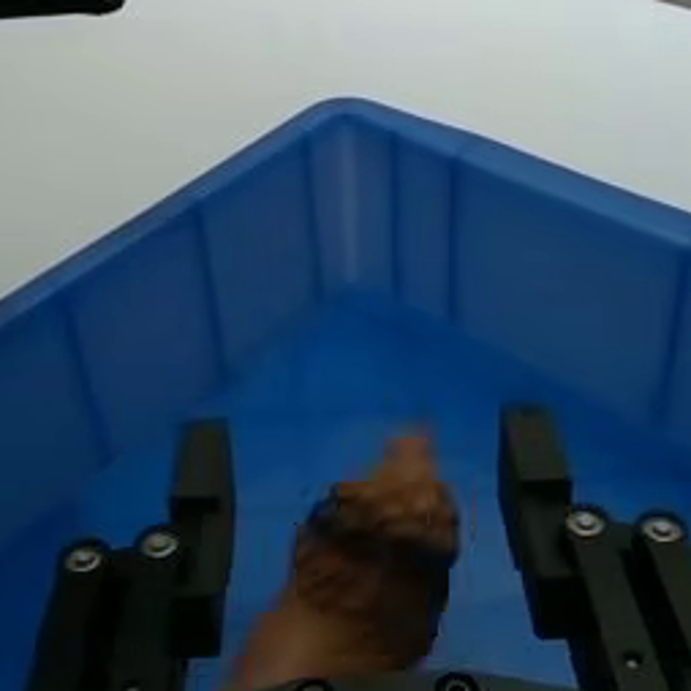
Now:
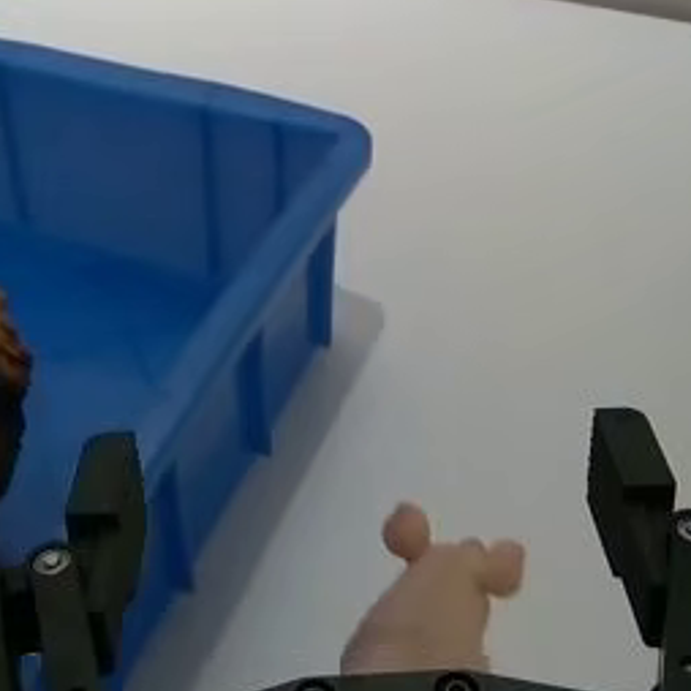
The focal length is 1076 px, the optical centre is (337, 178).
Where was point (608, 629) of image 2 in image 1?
out of view
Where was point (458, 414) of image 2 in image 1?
out of view
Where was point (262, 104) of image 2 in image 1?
out of view
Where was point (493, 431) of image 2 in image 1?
out of view
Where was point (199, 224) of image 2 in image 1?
[653, 367]
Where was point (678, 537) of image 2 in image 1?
on the gripper
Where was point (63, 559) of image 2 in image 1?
on the gripper
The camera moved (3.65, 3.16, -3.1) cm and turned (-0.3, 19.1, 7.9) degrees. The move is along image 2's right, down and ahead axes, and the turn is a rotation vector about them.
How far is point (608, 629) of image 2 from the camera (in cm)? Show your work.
Same point in image 1: out of view, so can't triangulate
Depth ≈ 26.3 cm
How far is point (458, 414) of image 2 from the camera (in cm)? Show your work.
Same point in image 1: out of view, so can't triangulate
Depth ≈ 32.1 cm
